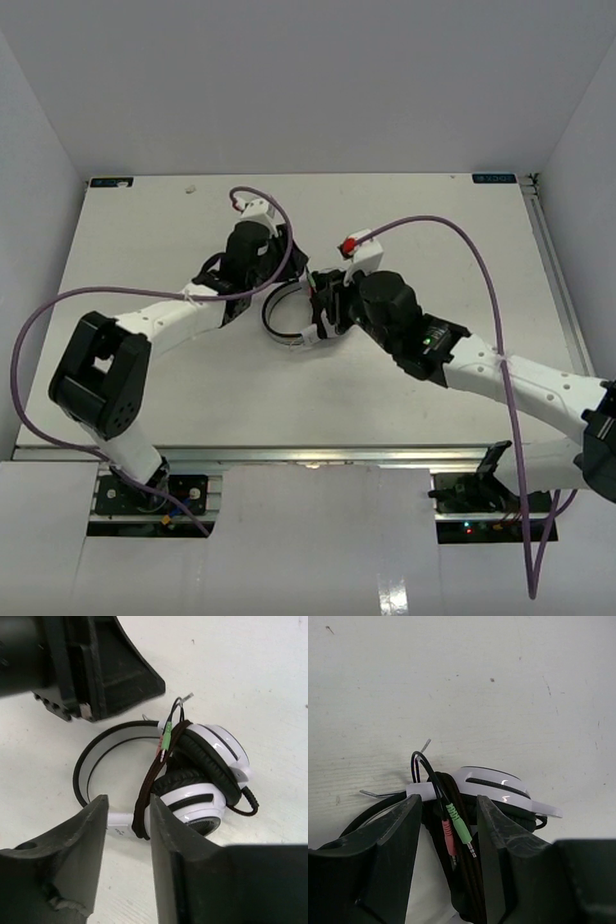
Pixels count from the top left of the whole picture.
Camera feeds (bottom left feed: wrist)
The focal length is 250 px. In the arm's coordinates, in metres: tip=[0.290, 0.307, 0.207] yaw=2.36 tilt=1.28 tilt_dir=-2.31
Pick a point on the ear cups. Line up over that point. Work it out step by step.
Ear cups: pixel (215, 789)
Where the gripper would land: (154, 841)
Error right in the image ≈ 0.069 m
Error up in the image ≈ 0.040 m
Image right, in the arm's axes = (cos(yaw), sin(yaw)) = (cos(2.36), sin(2.36)) = (-0.710, 0.704)
Image up, in the arm's axes = (-sin(yaw), cos(yaw)) = (-0.704, -0.710)
Move = error right * image right + error up * image up = 0.069 * (-0.710, 0.704) + 0.040 * (-0.704, -0.710) = (-0.077, 0.020) m
New position = tip + move = (0.290, 0.307) + (-0.077, 0.020) = (0.213, 0.327) m
Distance to move = sqrt((-0.077)^2 + 0.020^2) = 0.080 m
Lined up already (within 0.02 m)? 0.080 >= 0.02, so no
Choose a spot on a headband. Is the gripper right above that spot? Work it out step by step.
Headband: pixel (87, 754)
Where the gripper would land: (154, 841)
Error right in the image ≈ -0.085 m
Error up in the image ≈ 0.110 m
Image right, in the arm's axes = (cos(yaw), sin(yaw)) = (cos(2.36), sin(2.36)) = (-0.710, 0.704)
Image up, in the arm's axes = (-sin(yaw), cos(yaw)) = (-0.704, -0.710)
Move = error right * image right + error up * image up = -0.085 * (-0.710, 0.704) + 0.110 * (-0.704, -0.710) = (-0.017, -0.138) m
New position = tip + move = (0.290, 0.307) + (-0.017, -0.138) = (0.273, 0.169) m
Distance to move = sqrt((-0.017)^2 + (-0.138)^2) = 0.139 m
Lined up (within 0.02 m)? 0.139 >= 0.02, so no
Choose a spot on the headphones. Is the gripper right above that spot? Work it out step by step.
Headphones: pixel (203, 764)
Where the gripper would land: (154, 841)
Error right in the image ≈ 0.057 m
Error up in the image ≈ 0.063 m
Image right, in the arm's axes = (cos(yaw), sin(yaw)) = (cos(2.36), sin(2.36)) = (-0.710, 0.704)
Image up, in the arm's axes = (-sin(yaw), cos(yaw)) = (-0.704, -0.710)
Move = error right * image right + error up * image up = 0.057 * (-0.710, 0.704) + 0.063 * (-0.704, -0.710) = (-0.085, -0.005) m
New position = tip + move = (0.290, 0.307) + (-0.085, -0.005) = (0.205, 0.302) m
Distance to move = sqrt((-0.085)^2 + (-0.005)^2) = 0.085 m
Lined up (within 0.02 m)? 0.085 >= 0.02, so no
